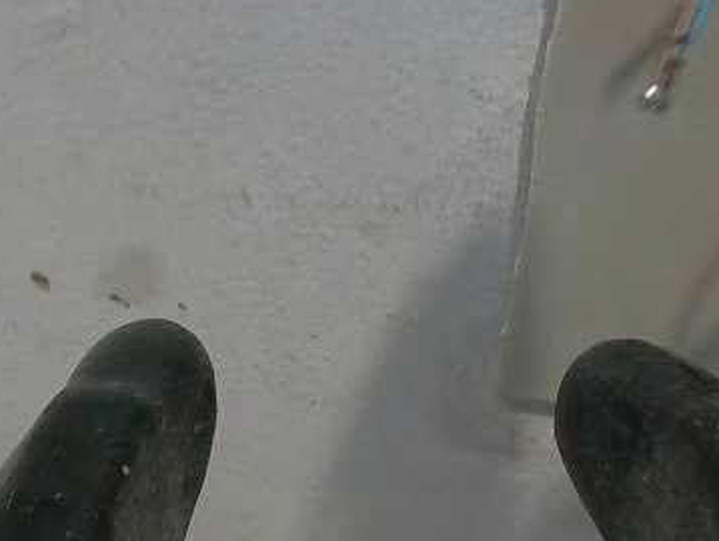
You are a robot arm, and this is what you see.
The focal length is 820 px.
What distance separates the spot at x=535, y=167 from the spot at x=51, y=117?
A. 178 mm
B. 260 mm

A

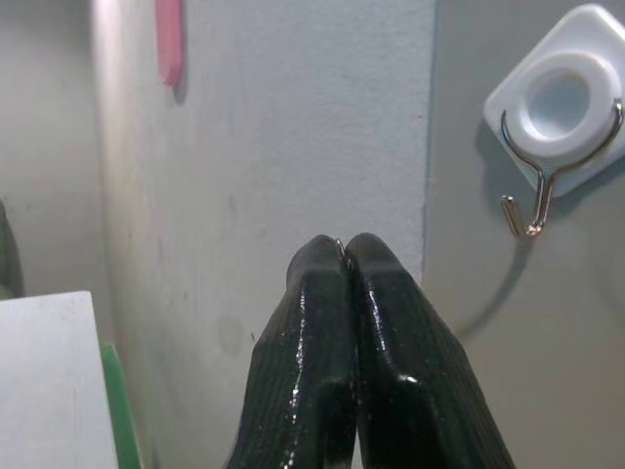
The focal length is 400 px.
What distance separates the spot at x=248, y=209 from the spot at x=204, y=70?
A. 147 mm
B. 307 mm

A

